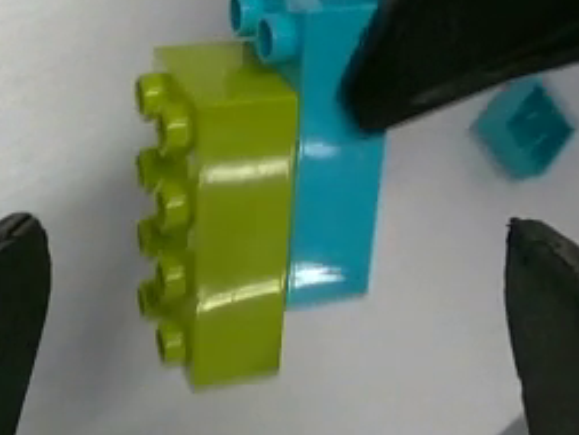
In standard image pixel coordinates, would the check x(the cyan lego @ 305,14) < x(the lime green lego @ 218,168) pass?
no
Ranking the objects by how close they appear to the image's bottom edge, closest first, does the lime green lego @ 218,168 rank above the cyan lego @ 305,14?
yes
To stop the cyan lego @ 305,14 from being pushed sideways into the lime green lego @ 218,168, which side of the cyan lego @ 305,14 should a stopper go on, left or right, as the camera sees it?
left
